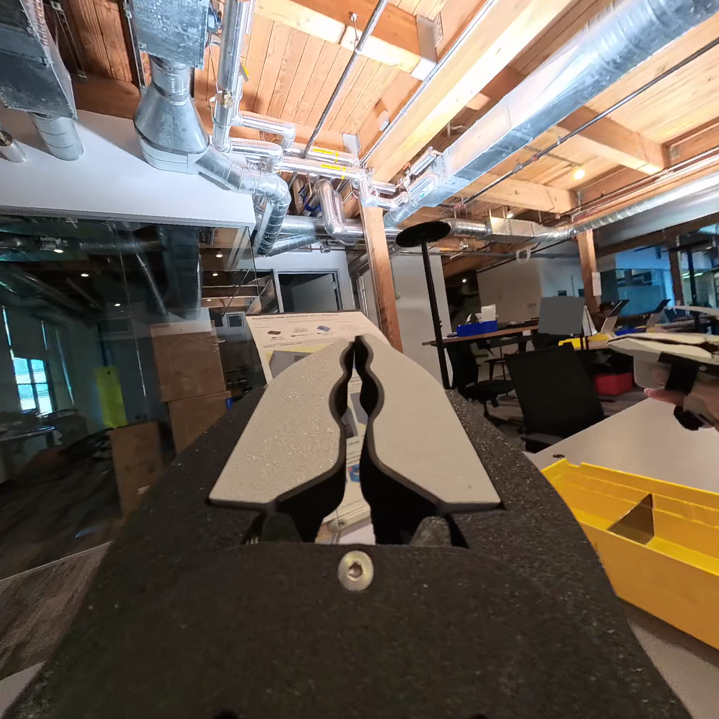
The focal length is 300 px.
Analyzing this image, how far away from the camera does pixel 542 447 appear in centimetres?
126.2

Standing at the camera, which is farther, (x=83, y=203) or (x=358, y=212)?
(x=358, y=212)

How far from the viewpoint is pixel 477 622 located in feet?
0.14

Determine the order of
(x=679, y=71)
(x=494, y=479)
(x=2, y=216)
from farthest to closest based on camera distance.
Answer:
(x=679, y=71)
(x=2, y=216)
(x=494, y=479)

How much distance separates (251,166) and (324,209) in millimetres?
939

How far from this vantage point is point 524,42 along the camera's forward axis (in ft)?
6.22

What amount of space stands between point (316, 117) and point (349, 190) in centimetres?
77.5

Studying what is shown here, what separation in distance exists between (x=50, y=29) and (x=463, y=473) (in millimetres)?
3397

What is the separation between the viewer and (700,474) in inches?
29.10

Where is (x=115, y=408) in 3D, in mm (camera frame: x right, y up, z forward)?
(-3784, -758, 4678)

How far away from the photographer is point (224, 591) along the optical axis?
47mm

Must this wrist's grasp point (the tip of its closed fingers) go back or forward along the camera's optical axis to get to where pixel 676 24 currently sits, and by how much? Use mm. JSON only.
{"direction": "forward", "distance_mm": 1466}

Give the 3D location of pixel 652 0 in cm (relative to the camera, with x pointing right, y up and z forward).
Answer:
(150.7, 184.4, 154.9)

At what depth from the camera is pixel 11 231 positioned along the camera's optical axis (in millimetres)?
2731

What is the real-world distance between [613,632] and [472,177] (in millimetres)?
3552

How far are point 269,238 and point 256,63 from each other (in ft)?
4.46

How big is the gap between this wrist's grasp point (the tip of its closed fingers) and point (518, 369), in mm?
1653

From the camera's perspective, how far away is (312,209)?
3840mm

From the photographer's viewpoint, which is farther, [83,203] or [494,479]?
[83,203]

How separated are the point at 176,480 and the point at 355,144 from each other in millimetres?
3999

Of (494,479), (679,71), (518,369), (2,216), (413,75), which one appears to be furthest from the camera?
(679,71)

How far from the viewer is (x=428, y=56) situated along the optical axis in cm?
221.6

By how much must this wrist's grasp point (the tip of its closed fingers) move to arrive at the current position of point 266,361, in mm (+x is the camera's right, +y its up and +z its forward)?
(-168, -12, 406)

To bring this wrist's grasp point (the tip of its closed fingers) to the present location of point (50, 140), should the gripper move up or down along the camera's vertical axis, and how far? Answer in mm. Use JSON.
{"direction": "up", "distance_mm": 1424}

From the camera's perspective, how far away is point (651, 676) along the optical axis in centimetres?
4.3

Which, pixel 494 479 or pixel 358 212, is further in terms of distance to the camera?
pixel 358 212

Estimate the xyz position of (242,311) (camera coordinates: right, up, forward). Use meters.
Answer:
(-1.342, 0.550, 3.448)
